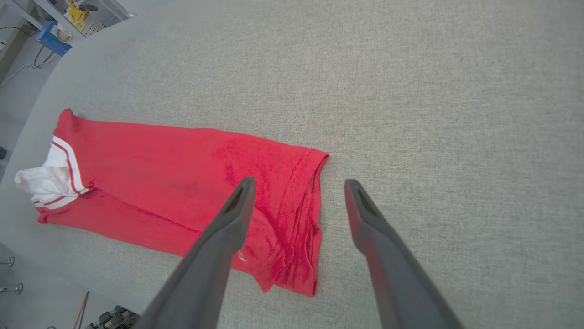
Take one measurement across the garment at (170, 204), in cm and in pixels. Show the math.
Physical size ≈ 13.5 cm
Opposite edges: (161, 250), (187, 128)
Size in pixels = √((187 − 161)² + (250 − 128)²) = 125 px
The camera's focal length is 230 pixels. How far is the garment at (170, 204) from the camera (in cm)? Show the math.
Depth = focal length × physical size ÷ size in pixels = 230 × 13.5 ÷ 125 = 24.8 cm
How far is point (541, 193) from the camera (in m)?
0.144
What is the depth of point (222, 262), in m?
0.070
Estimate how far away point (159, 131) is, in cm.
27.1
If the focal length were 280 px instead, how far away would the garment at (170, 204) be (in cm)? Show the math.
Depth = focal length × physical size ÷ size in pixels = 280 × 13.5 ÷ 125 = 30.2 cm
